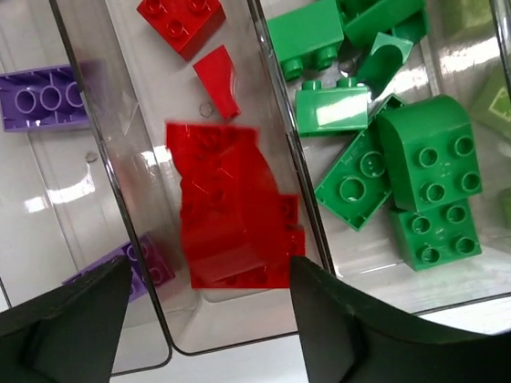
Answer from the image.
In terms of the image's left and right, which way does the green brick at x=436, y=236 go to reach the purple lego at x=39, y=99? left
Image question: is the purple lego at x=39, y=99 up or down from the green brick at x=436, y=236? up
